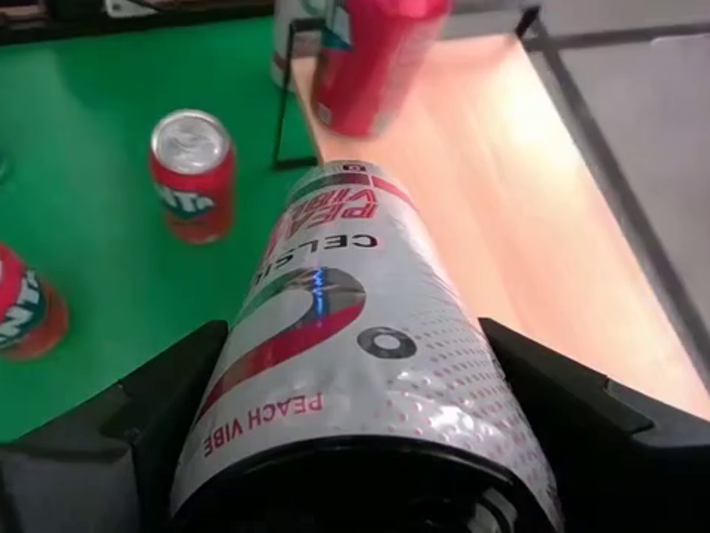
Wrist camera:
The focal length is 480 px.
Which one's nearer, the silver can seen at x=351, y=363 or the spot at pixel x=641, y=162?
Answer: That would be the silver can seen at x=351, y=363.
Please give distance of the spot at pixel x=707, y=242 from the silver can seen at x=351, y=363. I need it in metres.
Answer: Around 2.035 meters, point to point.
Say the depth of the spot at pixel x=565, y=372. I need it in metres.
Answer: That's 0.082 meters.
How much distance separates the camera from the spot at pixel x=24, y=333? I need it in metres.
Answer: About 0.317 meters.
